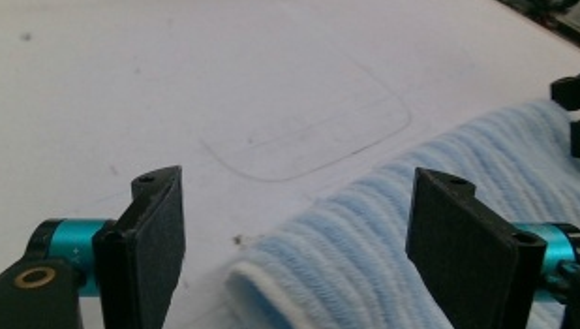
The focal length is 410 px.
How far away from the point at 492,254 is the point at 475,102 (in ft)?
0.844

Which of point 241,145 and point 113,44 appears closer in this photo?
point 241,145

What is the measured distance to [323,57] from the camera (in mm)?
280

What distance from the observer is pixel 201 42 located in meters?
0.245

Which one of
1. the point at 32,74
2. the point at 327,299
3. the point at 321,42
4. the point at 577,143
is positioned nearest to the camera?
the point at 327,299

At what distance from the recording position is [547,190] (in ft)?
0.730

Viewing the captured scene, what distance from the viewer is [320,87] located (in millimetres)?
251

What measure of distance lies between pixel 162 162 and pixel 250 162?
39mm

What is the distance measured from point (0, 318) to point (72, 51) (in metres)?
0.183

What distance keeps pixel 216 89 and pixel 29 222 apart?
11.6 cm

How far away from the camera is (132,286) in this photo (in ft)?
0.217

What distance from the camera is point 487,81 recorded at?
34.0 cm

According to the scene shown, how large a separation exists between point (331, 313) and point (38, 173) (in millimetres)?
115

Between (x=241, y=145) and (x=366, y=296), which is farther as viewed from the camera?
(x=241, y=145)

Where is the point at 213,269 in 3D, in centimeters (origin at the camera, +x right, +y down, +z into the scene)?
(-2.7, 3.7, 14.0)

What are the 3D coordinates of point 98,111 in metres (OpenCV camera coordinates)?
(-0.086, -0.024, 0.176)

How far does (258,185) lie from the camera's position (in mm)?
176

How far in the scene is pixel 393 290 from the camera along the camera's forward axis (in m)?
0.142

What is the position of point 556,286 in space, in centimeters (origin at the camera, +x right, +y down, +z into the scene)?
(4.5, 2.1, 7.2)

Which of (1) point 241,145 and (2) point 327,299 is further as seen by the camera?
(1) point 241,145

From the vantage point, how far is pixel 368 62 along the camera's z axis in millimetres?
296

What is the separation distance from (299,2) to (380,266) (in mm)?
255

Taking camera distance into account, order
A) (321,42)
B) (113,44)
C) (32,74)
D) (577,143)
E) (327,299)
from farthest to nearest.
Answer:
1. (321,42)
2. (577,143)
3. (113,44)
4. (32,74)
5. (327,299)
